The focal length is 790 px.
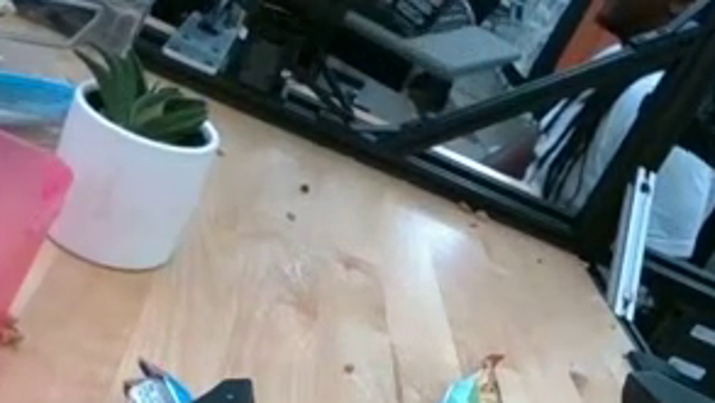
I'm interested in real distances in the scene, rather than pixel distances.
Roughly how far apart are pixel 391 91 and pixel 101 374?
2.537ft

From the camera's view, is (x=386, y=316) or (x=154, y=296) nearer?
(x=154, y=296)

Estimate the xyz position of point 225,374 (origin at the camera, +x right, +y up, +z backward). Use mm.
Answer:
(-62, -82, -368)

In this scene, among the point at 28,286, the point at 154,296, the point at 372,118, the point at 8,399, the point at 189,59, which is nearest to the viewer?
the point at 8,399

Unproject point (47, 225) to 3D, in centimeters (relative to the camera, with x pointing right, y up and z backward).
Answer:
(-12.5, -1.0, -31.9)

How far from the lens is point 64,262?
39.3cm

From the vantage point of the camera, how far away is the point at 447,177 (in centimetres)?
76.5

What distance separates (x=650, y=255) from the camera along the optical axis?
33.01 inches

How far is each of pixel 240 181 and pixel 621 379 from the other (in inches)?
12.30

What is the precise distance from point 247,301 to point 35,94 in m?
0.183

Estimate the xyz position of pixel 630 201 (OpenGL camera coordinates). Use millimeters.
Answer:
(259, -1, -749)

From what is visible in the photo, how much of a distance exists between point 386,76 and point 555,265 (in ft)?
1.343

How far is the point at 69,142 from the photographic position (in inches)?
15.29

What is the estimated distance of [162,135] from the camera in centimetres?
39.6

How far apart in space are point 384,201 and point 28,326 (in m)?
0.381

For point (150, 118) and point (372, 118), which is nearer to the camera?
point (150, 118)

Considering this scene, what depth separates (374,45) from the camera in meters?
1.032

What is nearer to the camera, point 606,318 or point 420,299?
point 420,299

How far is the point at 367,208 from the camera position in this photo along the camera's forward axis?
25.27 inches

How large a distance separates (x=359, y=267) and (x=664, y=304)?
430 millimetres

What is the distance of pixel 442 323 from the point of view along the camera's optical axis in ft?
1.703

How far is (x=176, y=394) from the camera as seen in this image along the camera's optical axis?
30.4 centimetres

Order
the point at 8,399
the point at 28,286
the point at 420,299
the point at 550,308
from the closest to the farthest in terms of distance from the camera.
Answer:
the point at 8,399 < the point at 28,286 < the point at 420,299 < the point at 550,308
